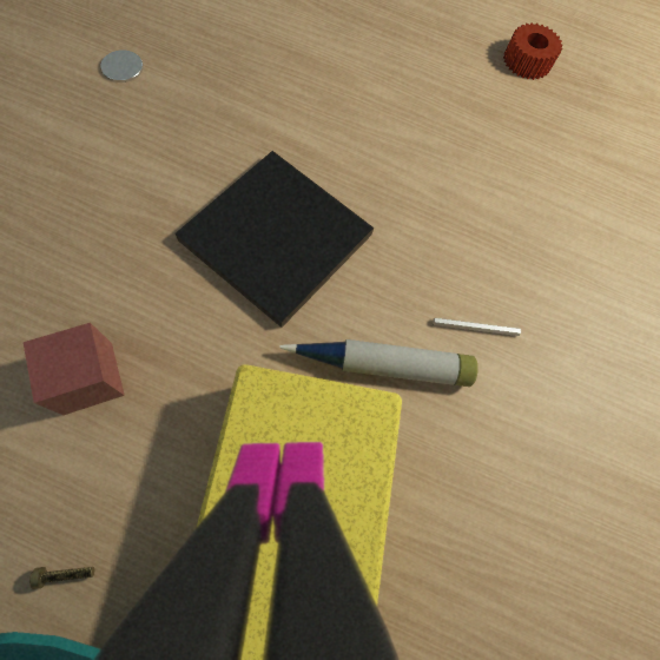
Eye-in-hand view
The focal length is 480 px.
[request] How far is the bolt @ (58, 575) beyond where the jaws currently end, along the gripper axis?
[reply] 54 millimetres
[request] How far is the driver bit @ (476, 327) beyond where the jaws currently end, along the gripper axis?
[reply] 123 millimetres
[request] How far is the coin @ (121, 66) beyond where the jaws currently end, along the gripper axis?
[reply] 202 millimetres
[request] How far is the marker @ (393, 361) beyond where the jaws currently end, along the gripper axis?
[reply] 100 millimetres
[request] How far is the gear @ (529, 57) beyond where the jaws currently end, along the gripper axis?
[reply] 212 millimetres
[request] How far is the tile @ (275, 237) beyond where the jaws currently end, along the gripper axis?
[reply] 140 millimetres
